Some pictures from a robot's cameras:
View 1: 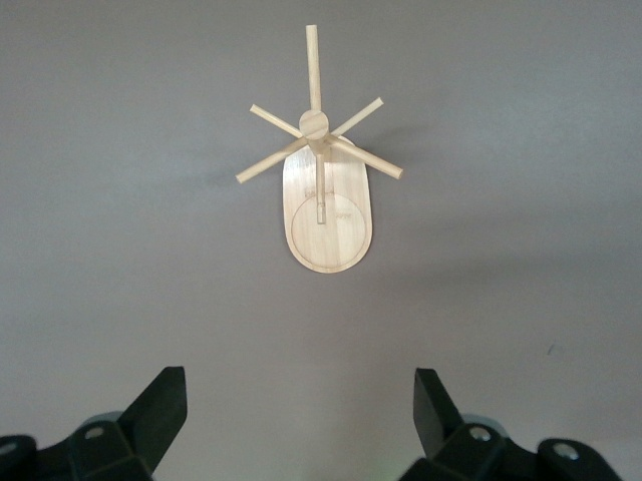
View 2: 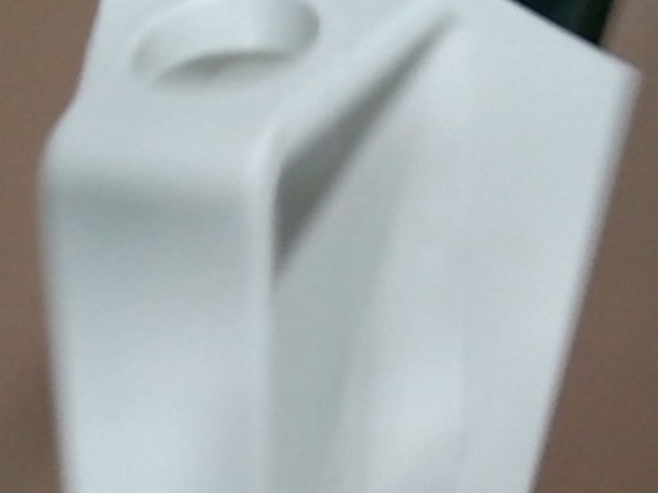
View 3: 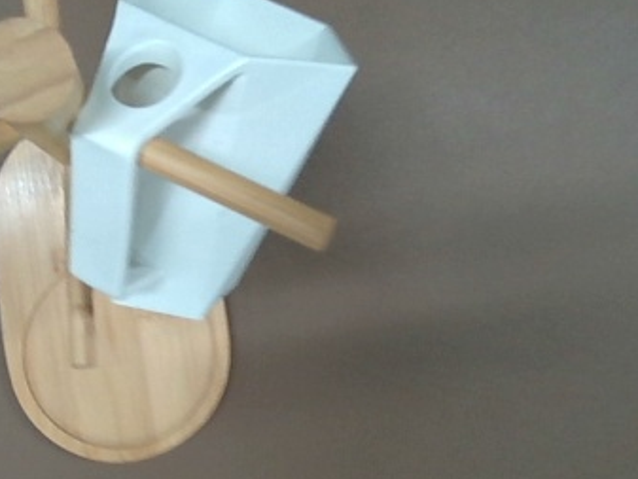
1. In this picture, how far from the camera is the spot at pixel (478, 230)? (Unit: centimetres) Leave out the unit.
51.1
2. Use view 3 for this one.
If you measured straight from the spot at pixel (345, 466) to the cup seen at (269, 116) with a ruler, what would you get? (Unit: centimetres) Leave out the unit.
35.0
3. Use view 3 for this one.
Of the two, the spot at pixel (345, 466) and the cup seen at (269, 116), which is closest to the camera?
cup seen at (269, 116)
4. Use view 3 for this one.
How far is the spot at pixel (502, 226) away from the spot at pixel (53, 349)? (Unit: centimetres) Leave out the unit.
30.7
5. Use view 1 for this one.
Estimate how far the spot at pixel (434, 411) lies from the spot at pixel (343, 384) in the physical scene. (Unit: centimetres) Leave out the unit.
57.7
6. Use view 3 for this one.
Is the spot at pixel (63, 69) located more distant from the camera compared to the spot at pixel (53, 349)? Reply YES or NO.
NO
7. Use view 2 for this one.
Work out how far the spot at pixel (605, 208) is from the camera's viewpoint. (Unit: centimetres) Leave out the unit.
67.0
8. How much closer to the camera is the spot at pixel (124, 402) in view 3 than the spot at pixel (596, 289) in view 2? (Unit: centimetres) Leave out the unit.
20.5
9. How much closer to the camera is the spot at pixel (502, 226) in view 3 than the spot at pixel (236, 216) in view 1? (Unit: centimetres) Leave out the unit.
11.4
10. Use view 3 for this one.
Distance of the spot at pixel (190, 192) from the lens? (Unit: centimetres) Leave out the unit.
21.1
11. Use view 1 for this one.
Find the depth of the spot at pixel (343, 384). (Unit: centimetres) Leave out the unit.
66.7
